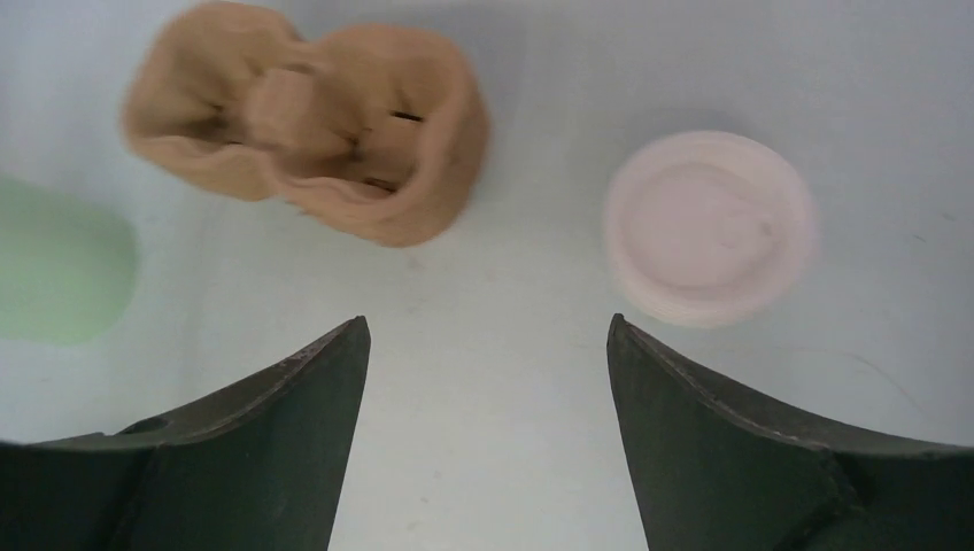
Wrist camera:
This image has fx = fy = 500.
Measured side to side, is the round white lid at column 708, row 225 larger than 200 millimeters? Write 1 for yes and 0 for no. 0
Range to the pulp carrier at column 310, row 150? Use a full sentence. Seen from the camera, the pulp carrier at column 310, row 150 lies at a depth of 273 millimeters.
